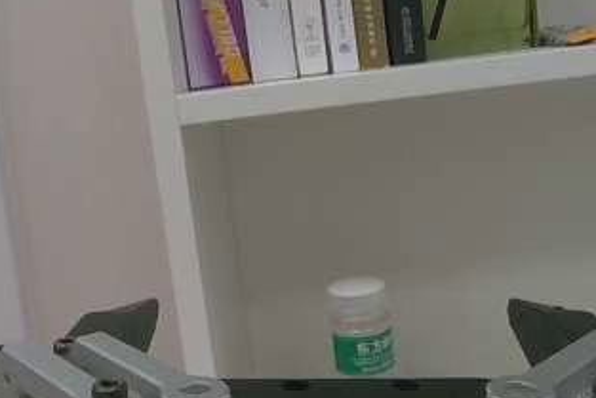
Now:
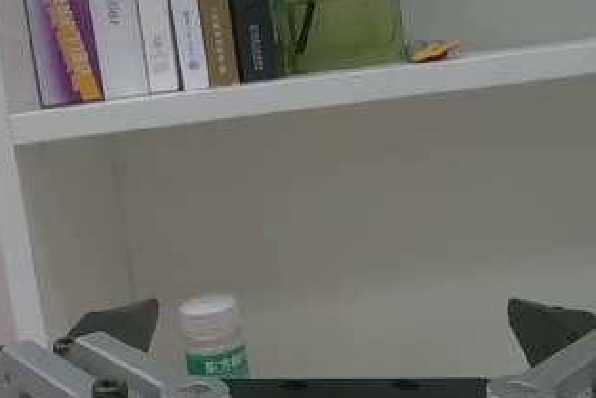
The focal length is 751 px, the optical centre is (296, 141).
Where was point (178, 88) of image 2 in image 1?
[328, 71]
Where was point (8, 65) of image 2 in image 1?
[171, 46]
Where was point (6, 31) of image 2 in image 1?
[168, 12]
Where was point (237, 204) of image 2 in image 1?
[344, 192]
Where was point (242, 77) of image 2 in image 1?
[392, 60]
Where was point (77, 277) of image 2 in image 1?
[214, 261]
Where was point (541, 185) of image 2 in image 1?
out of view
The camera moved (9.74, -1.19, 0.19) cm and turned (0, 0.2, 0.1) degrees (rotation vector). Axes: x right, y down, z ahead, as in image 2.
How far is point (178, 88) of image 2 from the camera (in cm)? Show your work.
Same point in image 1: (328, 71)
Lens distortion: small
Without the rotation = (328, 71) rotated by (0, -0.2, -0.1) degrees = (325, 71)
Parallax in x = 325 - 178 = 147 px
Pixels from centre = 325 - 296 = 29 px
Depth = (focal length × move right - pixels from centre × move ahead) / parallax = (751 × 9.74 - 29 × 0.19) / 147 = (7314.74 - 5.51) / 147 = 7309.23 / 147 = 49.7 cm
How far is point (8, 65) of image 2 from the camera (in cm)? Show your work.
Same point in image 1: (171, 46)
Lens distortion: small
Without the rotation = (171, 46) rotated by (0, -0.2, -0.1) degrees = (168, 46)
Parallax in x = 168 - 8 = 160 px
Pixels from centre = 168 - 296 = -128 px
Depth = (focal length × move right - pixels from centre × move ahead) / parallax = (751 × 9.74 - (-128) × 0.19) / 160 = (7314.74 - (-24.32)) / 160 = 7339.06 / 160 = 45.9 cm
